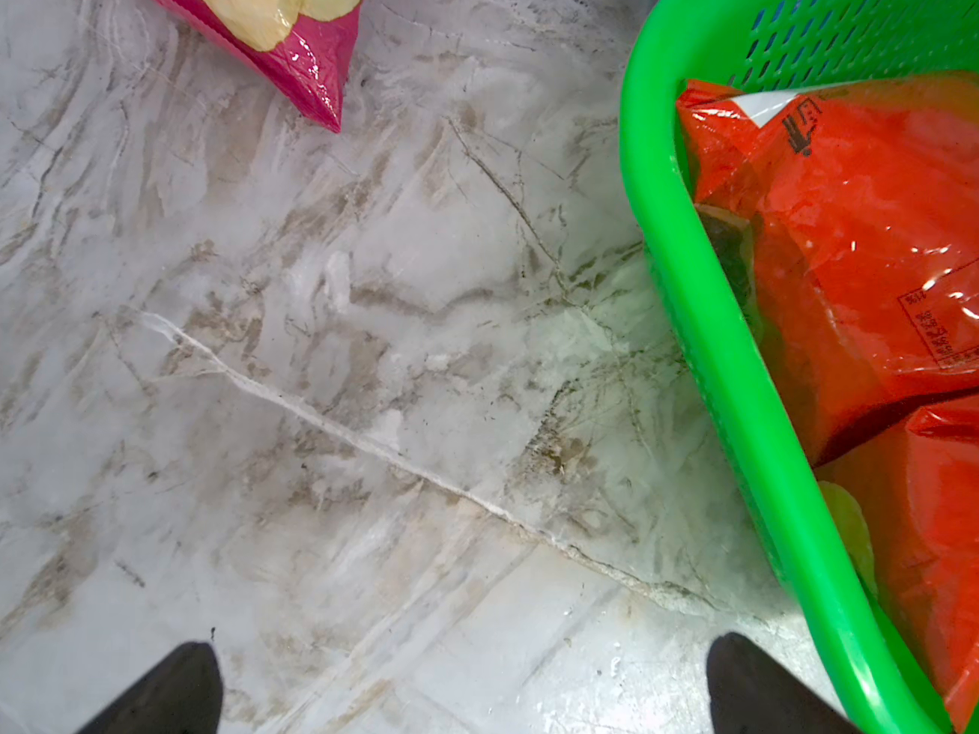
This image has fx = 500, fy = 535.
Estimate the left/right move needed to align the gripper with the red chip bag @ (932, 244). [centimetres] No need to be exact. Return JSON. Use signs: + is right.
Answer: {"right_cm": 14}
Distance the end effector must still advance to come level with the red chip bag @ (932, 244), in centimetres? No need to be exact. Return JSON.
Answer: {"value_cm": 8}
